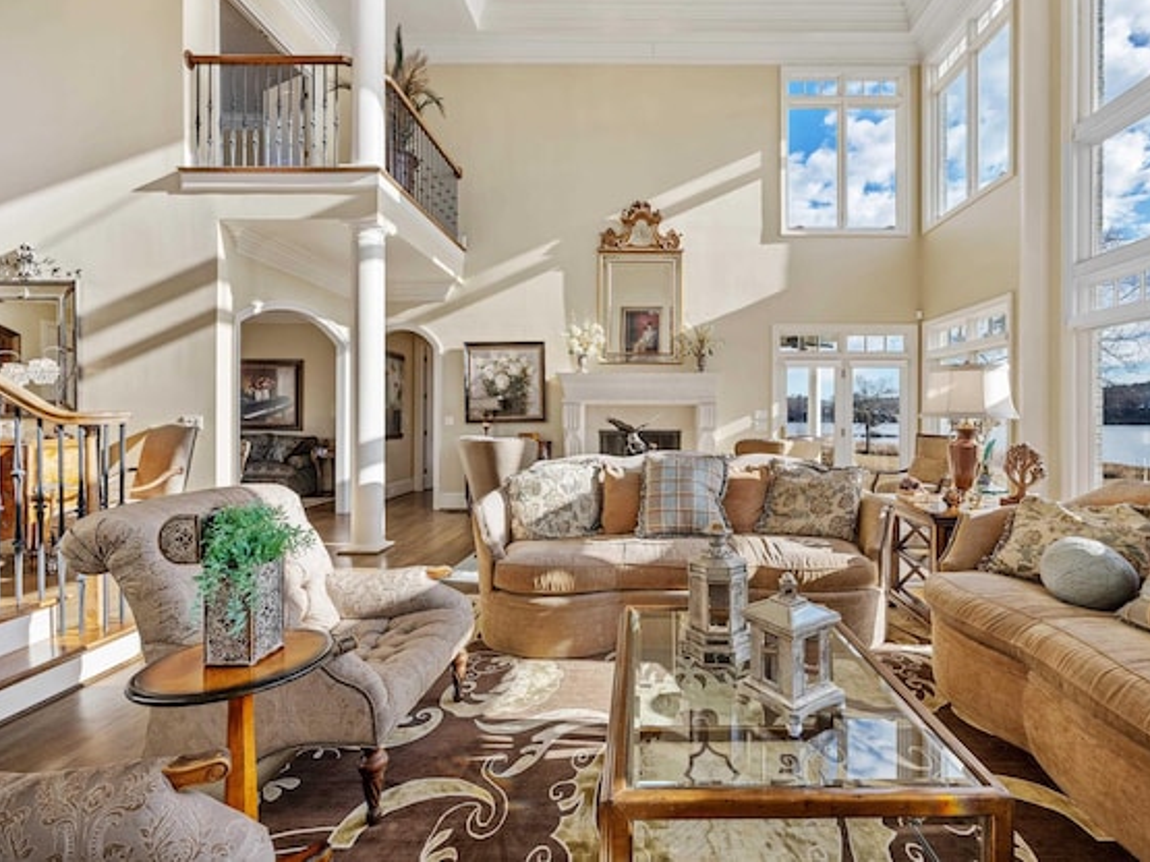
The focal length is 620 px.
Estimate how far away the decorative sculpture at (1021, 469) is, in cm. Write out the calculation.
Endpoints: (1019, 443), (1019, 503)
Physical size ≈ 36.5 cm
Apparent size = 503 − 443 = 60 px
Distance = focal length × physical size ÷ apparent size = 620 × 36.5 ÷ 60 = 377.2 cm
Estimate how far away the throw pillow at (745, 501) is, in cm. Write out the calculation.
Endpoints: (754, 470), (738, 533)
Physical size ≈ 39.0 cm
Apparent size = √((754 − 738)² + (533 − 470)²) = 65 px
Distance = focal length × physical size ÷ apparent size = 620 × 39.0 ÷ 65 = 372.0 cm
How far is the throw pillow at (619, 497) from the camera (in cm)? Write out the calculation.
Endpoints: (623, 467), (620, 535)
Physical size ≈ 39.3 cm
Apparent size = √((623 − 620)² + (535 − 467)²) = 68 px
Distance = focal length × physical size ÷ apparent size = 620 × 39.3 ÷ 68 = 358.3 cm
